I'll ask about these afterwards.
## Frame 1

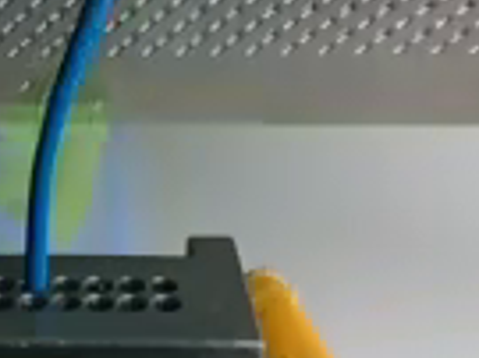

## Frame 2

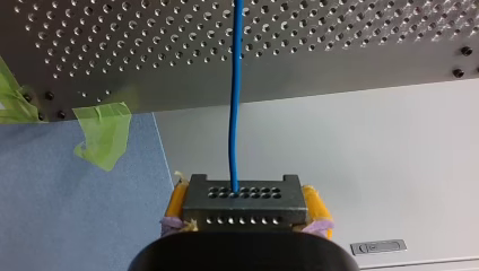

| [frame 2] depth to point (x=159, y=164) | 22.7 inches |
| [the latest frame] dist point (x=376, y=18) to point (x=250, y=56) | 5.6 inches |
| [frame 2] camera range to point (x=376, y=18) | 14.4 inches |
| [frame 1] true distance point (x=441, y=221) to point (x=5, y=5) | 19.3 inches |
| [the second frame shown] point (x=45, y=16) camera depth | 13.9 inches |
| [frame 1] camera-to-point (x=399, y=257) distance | 38.9 inches |
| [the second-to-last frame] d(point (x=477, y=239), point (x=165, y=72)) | 16.6 inches |
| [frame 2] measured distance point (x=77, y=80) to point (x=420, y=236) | 29.6 inches |
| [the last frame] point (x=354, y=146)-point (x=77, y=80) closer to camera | Point (x=77, y=80) |
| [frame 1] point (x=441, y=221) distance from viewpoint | 37.7 inches |
